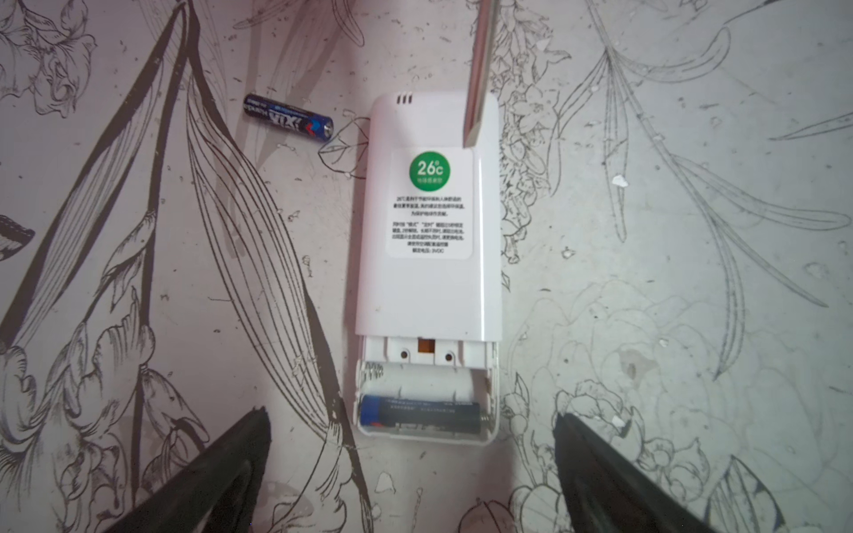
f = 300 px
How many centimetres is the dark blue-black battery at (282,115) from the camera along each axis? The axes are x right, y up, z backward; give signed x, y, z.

(-5.7, 6.1, -13.5)

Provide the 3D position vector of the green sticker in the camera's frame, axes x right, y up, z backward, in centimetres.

(0.8, 3.3, -11.6)

